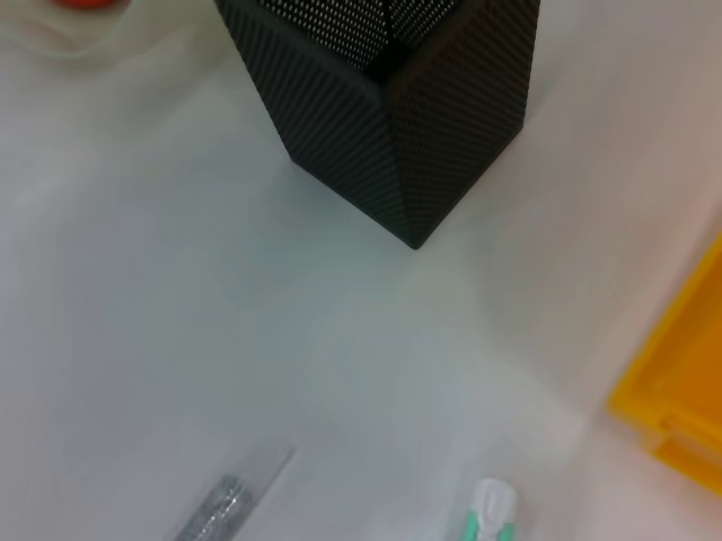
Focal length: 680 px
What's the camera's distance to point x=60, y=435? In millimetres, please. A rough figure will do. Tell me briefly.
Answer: Maybe 267mm.
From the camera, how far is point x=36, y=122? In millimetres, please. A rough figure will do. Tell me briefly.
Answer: Point x=36, y=122 sits about 323mm away.
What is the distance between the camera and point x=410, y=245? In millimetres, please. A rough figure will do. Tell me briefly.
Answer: Point x=410, y=245 sits about 271mm away.
